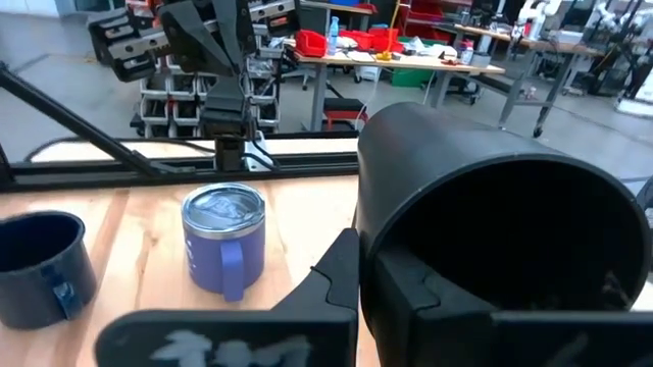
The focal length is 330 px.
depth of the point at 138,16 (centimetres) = 28.2
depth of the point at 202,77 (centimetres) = 202.1
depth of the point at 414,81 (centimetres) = 395.8
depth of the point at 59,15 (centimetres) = 478.8
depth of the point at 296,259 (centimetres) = 48.3
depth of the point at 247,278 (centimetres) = 41.2
